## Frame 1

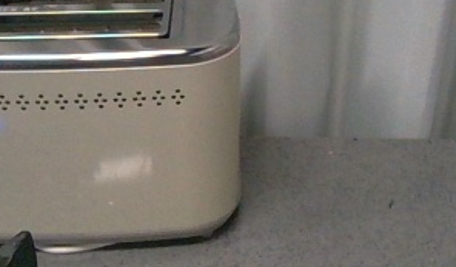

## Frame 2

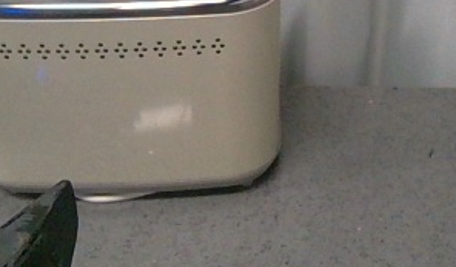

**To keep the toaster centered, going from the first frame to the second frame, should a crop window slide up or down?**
up

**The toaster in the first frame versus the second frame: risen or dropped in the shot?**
dropped

